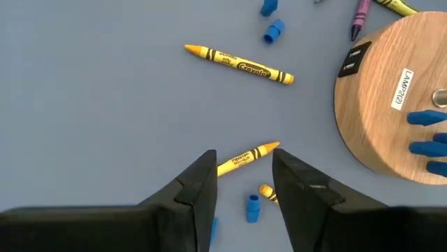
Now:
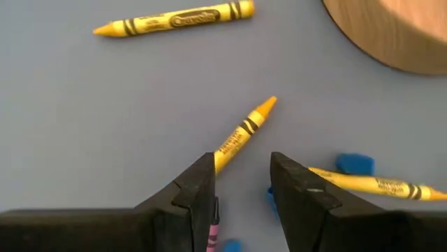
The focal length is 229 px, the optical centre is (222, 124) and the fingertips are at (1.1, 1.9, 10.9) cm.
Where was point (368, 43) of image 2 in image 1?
[346, 135]
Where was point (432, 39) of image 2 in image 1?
[377, 155]
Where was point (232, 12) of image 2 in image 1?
[279, 77]
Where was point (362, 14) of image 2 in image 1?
[351, 119]
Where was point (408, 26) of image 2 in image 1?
[369, 142]
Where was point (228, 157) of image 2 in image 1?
[235, 167]
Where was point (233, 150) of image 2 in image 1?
[240, 164]
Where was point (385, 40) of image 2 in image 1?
[356, 140]
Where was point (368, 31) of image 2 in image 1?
[349, 129]
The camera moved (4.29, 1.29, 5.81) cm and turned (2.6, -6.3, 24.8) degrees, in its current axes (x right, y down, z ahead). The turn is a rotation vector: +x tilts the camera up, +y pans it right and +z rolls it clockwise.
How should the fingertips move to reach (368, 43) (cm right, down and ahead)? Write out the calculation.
In image 1: (346, 135)
Lens distortion: small
With the camera's turn undone = (346, 135) rotated by (-2.6, 6.3, -24.8) degrees = (375, 84)
Disparity in y = 84 - 43 = 41 px
Pixels from centre = 84 - 124 = -40 px
Depth = (focal length * move down - pixels from centre * move ahead) / disparity = (229 * 1.29 - (-40) * 5.81) / 41 = (295.41 - (-232.4)) / 41 = 527.81 / 41 = 12.9 cm
Right of the camera = (x - centre x) * depth / focal length = (368 - 222) * 12.9 / 229 = 8.2 cm
Down from the camera = (y - centre y) * depth / focal length = (43 - 124) * 12.9 / 229 = -4.6 cm
Offset = (right, down, depth) - fingertips = (8.2, -4.6, 12.9) - (1.1, 1.9, 10.9) = (7.1, -6.5, 2.0) cm
Between the fingers? no
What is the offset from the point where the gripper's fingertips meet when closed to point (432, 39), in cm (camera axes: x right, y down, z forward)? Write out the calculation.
In image 1: (377, 155)
Lens distortion: small
With the camera's turn undone = (377, 155) rotated by (-2.6, 6.3, -24.8) degrees = (417, 89)
Disparity in y = 89 - 39 = 50 px
Pixels from centre = 89 - 124 = -35 px
Depth = (focal length * move down - pixels from centre * move ahead) / disparity = (229 * 1.29 - (-35) * 5.81) / 50 = (295.41 - (-203.35)) / 50 = 498.76 / 50 = 10.0 cm
Right of the camera ~ 9.3 cm
Down from the camera ~ -3.7 cm
Offset = (right, down, depth) - fingertips = (9.3, -3.7, 10.0) - (1.1, 1.9, 10.9) = (8.2, -5.6, -0.9) cm
Between the fingers? no
